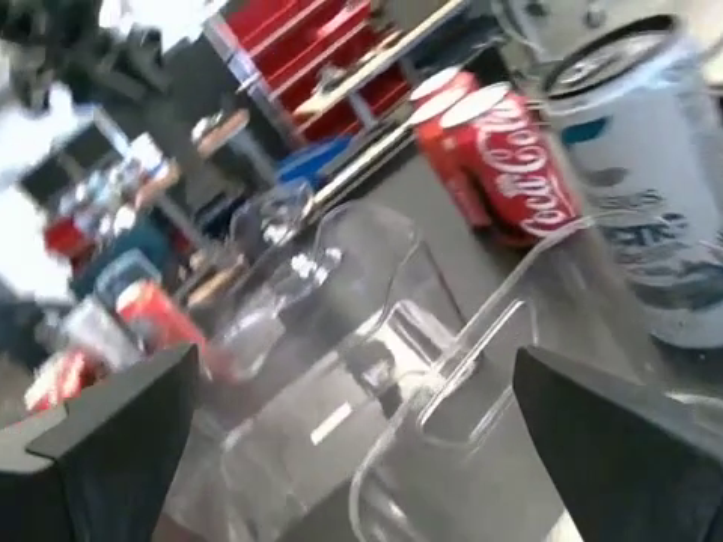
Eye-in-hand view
After going 5.1 cm forward, am I still short of the silver can at (633, 107)?
[A] Yes [B] No
=> A
What is the remaining forward travel for the fingers to reach the red soda can at (452, 77)?
[A] 41 cm [B] 29 cm
=> A
how far should the hand go to the side and up or down to be in front of the silver can at (633, 107)
[A] left: 12 cm; down: 5 cm [B] right: 12 cm; up: 5 cm [C] left: 12 cm; up: 5 cm [D] right: 12 cm; down: 5 cm
=> B
